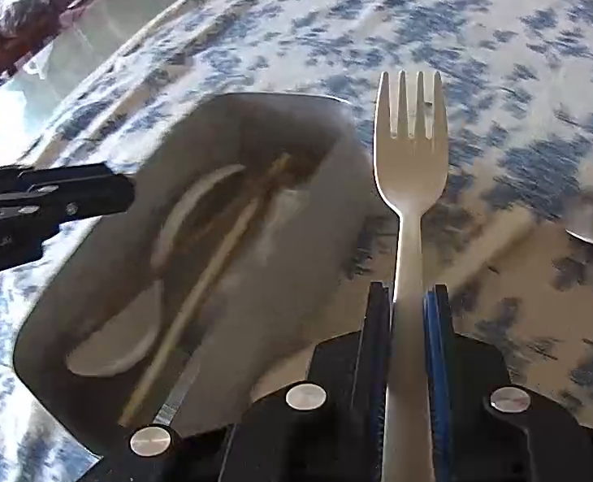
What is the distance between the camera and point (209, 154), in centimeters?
It's 32.4 centimeters away.

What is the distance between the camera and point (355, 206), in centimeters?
It's 25.8 centimeters away.

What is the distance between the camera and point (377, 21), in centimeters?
It's 41.7 centimeters away.

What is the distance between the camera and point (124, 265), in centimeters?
It's 28.7 centimeters away.

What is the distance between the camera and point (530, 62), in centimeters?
It's 30.4 centimeters away.

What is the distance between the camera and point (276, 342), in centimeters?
It's 22.1 centimeters away.

